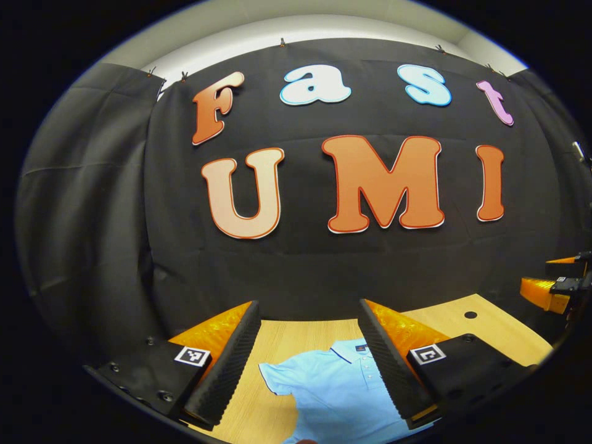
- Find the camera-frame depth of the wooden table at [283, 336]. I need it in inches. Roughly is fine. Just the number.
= 24
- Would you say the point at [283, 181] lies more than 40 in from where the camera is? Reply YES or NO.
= NO
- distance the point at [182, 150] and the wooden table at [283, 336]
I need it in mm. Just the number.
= 936
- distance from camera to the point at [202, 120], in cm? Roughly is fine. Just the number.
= 69
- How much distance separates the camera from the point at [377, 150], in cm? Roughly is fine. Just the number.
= 52
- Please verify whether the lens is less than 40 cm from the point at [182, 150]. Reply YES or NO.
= NO
